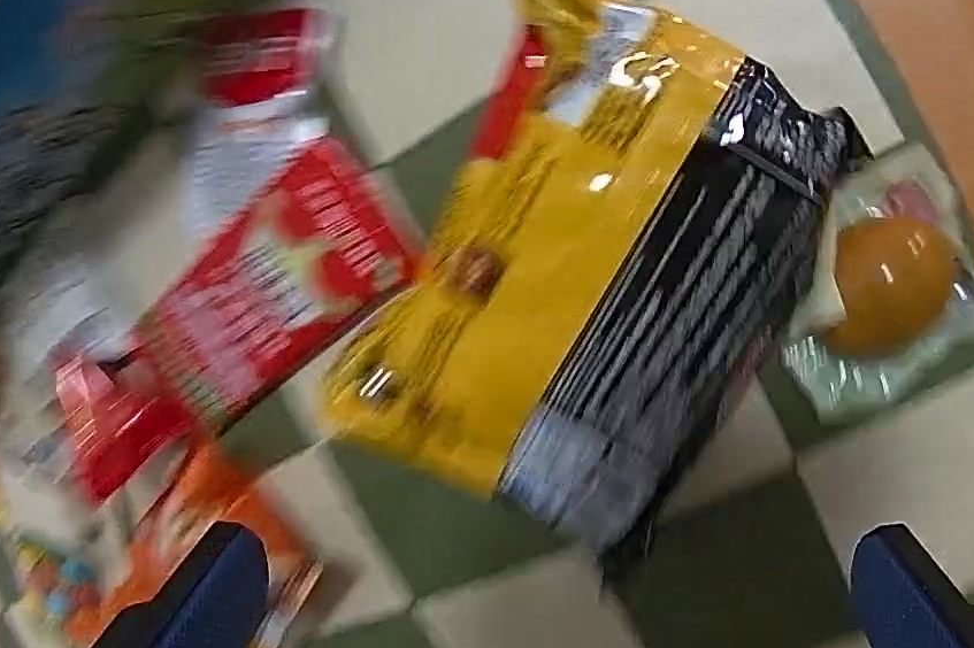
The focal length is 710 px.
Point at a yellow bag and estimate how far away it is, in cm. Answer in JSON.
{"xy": [564, 260], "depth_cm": 19.7}
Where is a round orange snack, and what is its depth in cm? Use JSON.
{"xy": [891, 271], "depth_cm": 18.6}
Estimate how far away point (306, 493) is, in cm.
26.5
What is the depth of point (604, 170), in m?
0.192
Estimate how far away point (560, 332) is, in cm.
19.9
